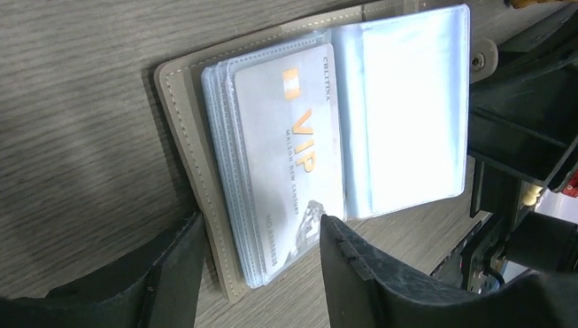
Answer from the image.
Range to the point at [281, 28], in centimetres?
It's roughly 15.6 cm from the lens.
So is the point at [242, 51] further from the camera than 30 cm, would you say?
No
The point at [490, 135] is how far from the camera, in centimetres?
Maybe 22.0 cm.
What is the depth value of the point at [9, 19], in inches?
3.7 in or so.
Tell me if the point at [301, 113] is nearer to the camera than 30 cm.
Yes
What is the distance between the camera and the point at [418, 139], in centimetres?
About 18.8 cm.
